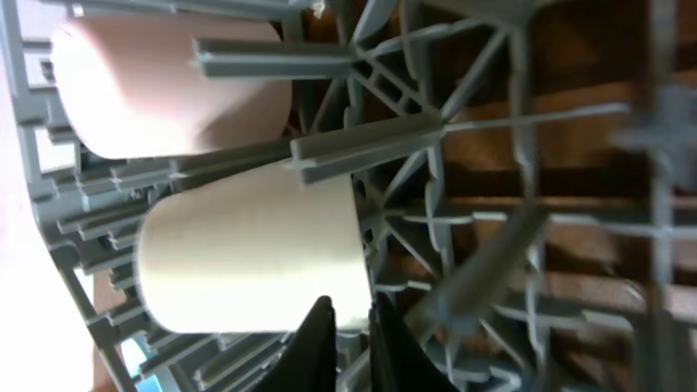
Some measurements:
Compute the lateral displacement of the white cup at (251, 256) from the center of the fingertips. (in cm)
left: 3
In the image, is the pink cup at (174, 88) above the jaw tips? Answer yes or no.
Yes
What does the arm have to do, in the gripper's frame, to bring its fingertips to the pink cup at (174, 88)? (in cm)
left: 7, up: 5 and forward: 7
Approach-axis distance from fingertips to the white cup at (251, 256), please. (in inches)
1
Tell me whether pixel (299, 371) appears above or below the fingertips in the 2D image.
Below
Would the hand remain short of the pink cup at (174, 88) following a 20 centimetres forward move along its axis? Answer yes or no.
No
